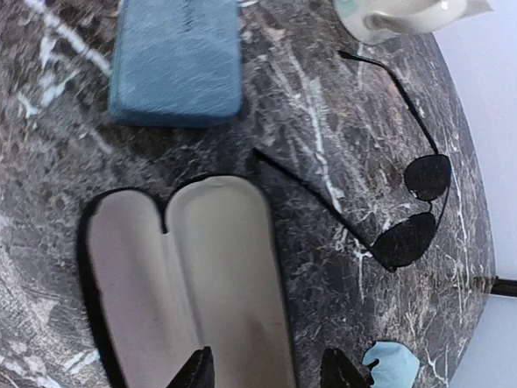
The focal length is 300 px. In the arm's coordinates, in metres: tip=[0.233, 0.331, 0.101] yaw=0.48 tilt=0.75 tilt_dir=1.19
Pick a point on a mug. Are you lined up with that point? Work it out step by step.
Mug: at (373, 21)
Where the gripper would land, going straight down: (189, 308)
Gap right in the picture ≈ 0.150 m
Gap up in the picture ≈ 0.224 m
Picture right, in the arm's axes = (cos(yaw), sin(yaw)) = (cos(0.48), sin(0.48)) = (0.887, 0.462)
Picture up, in the arm's axes = (-sin(yaw), cos(yaw)) = (-0.462, 0.887)
Move = gap right * picture right + gap up * picture up = 0.150 * (0.887, 0.462) + 0.224 * (-0.462, 0.887) = (0.030, 0.268) m
New position = tip + move = (0.233, 0.331) + (0.030, 0.268) = (0.263, 0.599) m
Distance to move = sqrt(0.030^2 + 0.268^2) = 0.270 m
Lined up (within 0.02 m)? 0.270 >= 0.02, so no
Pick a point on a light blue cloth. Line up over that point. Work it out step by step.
Light blue cloth: at (394, 374)
Where the gripper would land, going straight down: (189, 308)
Gap right in the picture ≈ 0.216 m
Gap up in the picture ≈ -0.123 m
Picture right, in the arm's axes = (cos(yaw), sin(yaw)) = (cos(0.48), sin(0.48)) = (0.887, 0.462)
Picture up, in the arm's axes = (-sin(yaw), cos(yaw)) = (-0.462, 0.887)
Move = gap right * picture right + gap up * picture up = 0.216 * (0.887, 0.462) + (-0.123) * (-0.462, 0.887) = (0.248, -0.009) m
New position = tip + move = (0.233, 0.331) + (0.248, -0.009) = (0.481, 0.322) m
Distance to move = sqrt(0.248^2 + (-0.009)^2) = 0.248 m
Lined up to begin with (within 0.02 m)? 0.248 >= 0.02, so no
